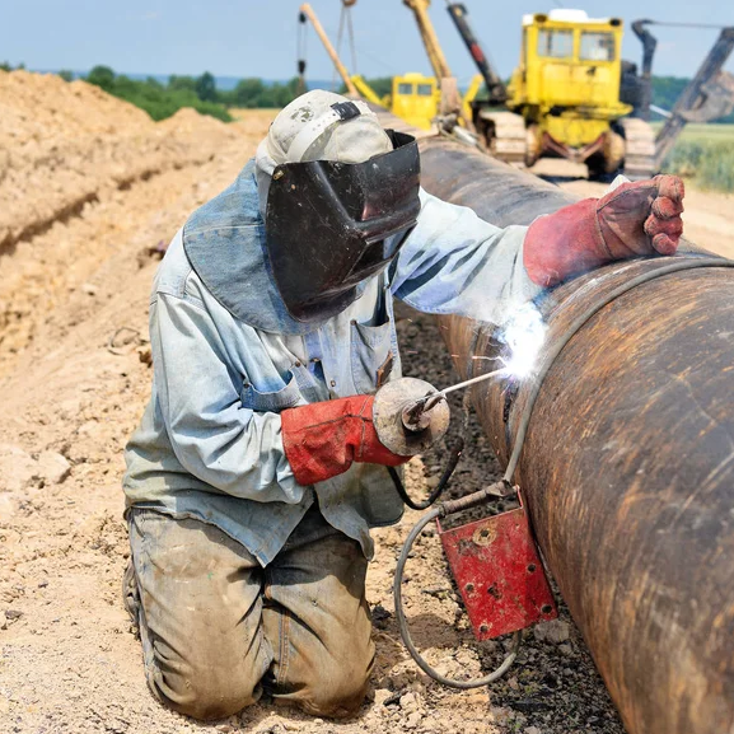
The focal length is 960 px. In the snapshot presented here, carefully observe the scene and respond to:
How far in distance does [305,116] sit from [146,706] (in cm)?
172

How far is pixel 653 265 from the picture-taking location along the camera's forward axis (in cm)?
246

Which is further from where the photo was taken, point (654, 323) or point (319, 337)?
point (319, 337)

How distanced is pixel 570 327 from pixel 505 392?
401 millimetres

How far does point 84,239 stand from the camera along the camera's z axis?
10.1m

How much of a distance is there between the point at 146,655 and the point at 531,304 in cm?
156

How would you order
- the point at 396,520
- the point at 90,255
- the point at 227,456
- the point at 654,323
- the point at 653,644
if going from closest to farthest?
1. the point at 653,644
2. the point at 654,323
3. the point at 227,456
4. the point at 396,520
5. the point at 90,255

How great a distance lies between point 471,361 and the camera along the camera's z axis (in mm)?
3133

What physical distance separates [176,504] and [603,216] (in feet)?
4.86

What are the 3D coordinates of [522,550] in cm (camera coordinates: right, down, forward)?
(39, 46, 240)

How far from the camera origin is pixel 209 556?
9.34ft

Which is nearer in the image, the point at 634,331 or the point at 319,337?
the point at 634,331

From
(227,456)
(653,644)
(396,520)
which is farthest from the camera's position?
(396,520)

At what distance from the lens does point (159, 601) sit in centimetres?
286

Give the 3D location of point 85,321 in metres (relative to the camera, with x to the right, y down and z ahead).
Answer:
(-2.20, -0.36, 7.53)

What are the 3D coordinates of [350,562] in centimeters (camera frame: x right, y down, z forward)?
(-5, 61, 303)

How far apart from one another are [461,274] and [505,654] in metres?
1.19

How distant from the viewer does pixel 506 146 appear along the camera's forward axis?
12.0 meters

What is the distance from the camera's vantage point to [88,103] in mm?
16308

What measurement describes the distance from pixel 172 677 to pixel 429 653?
783mm

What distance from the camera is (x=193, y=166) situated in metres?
14.4

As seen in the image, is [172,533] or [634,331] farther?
[172,533]

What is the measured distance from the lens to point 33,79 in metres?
15.4
